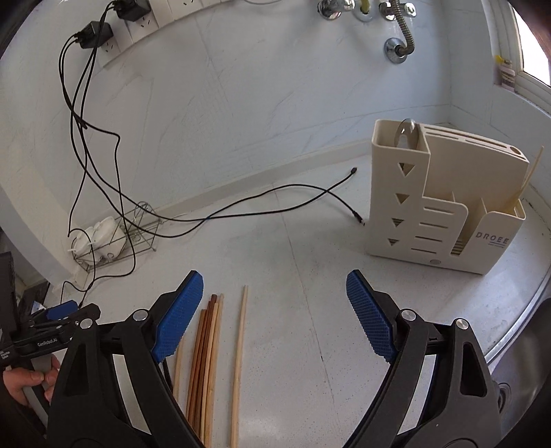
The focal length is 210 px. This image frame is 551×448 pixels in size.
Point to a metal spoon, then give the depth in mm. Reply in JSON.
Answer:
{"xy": [409, 135], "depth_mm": 199}

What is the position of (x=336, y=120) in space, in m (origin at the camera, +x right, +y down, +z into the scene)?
(0.134, -0.208, 0.408)

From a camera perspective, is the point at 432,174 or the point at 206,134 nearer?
the point at 432,174

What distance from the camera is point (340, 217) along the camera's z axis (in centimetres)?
34.7

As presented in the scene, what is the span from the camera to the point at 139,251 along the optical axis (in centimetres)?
43.8

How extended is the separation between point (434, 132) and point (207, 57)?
1.203 feet

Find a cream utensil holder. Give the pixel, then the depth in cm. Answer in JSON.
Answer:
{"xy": [444, 207], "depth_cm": 16.5}

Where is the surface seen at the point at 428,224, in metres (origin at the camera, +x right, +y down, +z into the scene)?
(0.173, 0.008, 0.191)

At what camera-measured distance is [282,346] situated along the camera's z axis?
8.83 inches

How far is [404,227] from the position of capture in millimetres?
213

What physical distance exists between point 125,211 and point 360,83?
0.64 meters

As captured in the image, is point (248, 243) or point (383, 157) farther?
point (248, 243)

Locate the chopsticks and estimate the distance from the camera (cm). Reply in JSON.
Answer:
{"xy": [207, 358], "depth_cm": 22.3}

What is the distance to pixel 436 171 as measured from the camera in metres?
0.18

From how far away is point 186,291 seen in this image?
0.09 meters

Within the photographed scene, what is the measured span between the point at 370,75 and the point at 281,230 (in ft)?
1.23

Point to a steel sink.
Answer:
(530, 362)

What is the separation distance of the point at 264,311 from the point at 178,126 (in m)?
0.37

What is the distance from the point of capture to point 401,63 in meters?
0.31

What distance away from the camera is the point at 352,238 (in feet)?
1.02

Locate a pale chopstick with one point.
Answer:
(527, 179)

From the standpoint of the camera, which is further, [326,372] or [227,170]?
[227,170]
